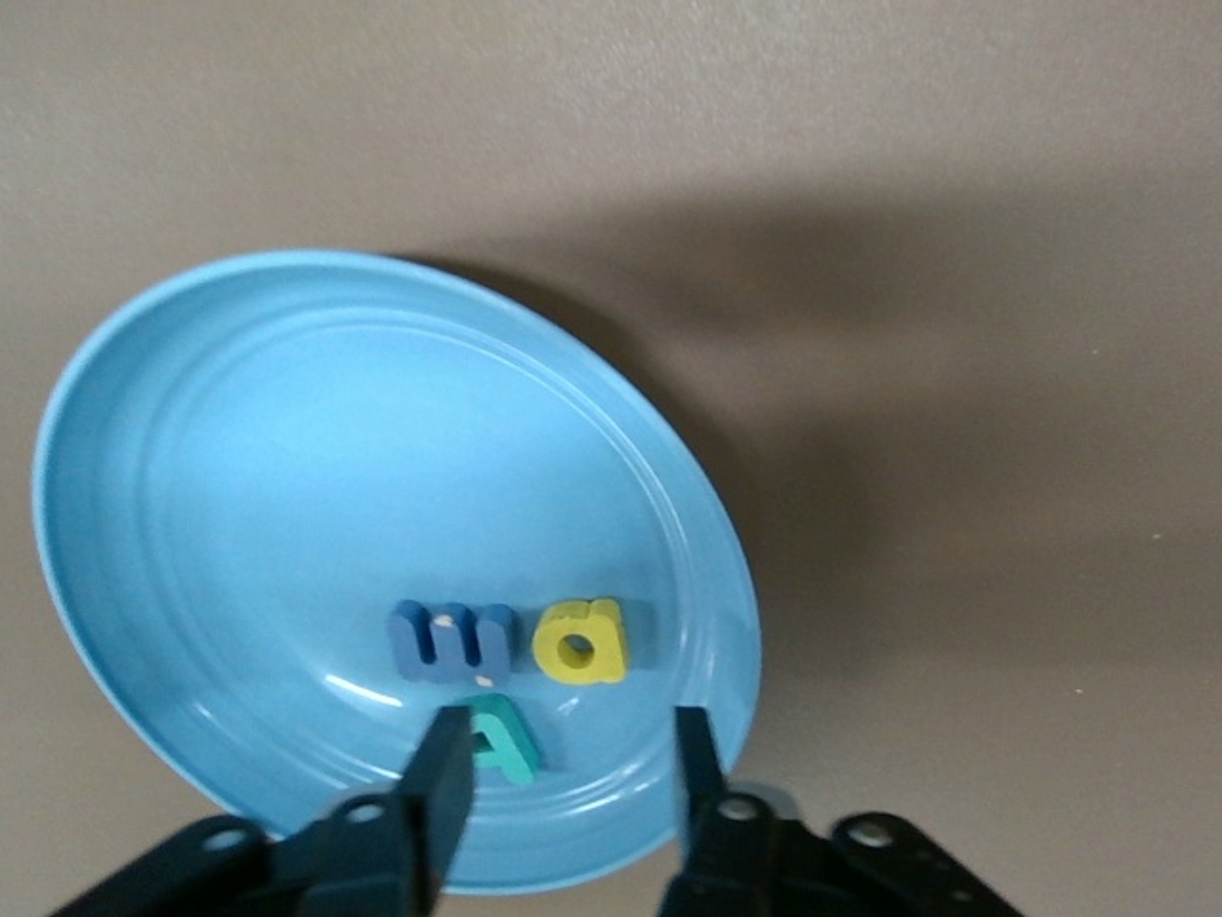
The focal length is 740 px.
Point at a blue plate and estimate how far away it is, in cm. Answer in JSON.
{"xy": [298, 440], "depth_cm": 19.9}
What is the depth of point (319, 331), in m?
0.18
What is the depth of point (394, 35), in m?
0.16
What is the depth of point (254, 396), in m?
0.20
